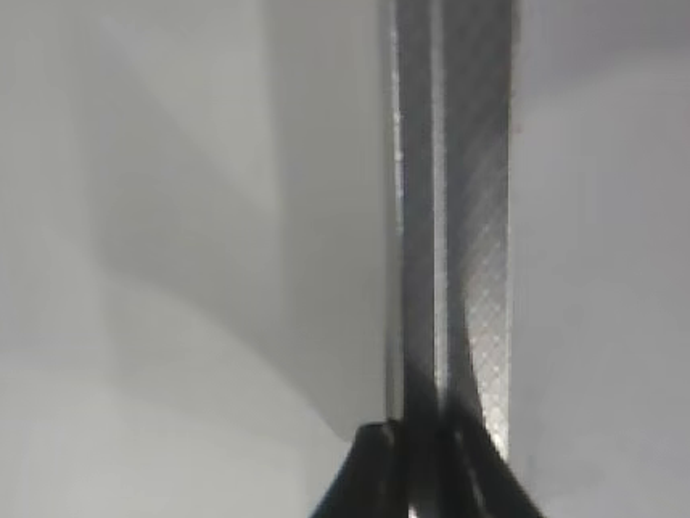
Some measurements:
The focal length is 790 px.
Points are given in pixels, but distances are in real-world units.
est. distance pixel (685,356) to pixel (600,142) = 5 cm
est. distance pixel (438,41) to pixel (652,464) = 9 cm
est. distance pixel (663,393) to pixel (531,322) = 3 cm
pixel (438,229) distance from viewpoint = 14 cm
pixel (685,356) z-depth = 15 cm
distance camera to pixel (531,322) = 14 cm
